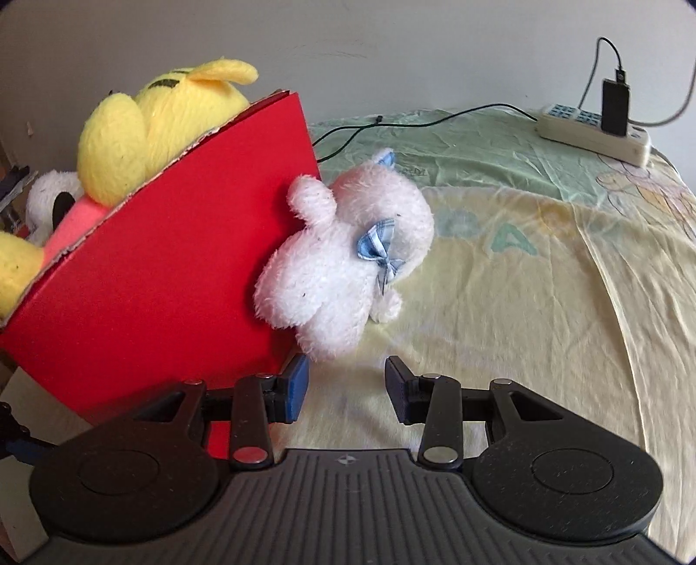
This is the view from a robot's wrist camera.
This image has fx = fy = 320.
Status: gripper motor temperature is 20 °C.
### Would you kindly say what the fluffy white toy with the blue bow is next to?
The fluffy white toy is next to the red box.

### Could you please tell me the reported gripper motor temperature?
The gripper motor temperature is 20 °C.

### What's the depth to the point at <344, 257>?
Approximately 0.159m

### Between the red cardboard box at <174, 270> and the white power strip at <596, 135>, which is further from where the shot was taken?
The white power strip

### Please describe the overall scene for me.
A black two-jawed gripper reaches over a surface covered with a pale, patterned cloth. A tilted red box holding yellow and other soft toys is on the left, with a fluffy white plush toy beside it. A white power strip with a black plug sits near the wall at the back.

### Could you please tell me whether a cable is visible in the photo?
Yes, there is.

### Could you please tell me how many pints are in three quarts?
Six pints.

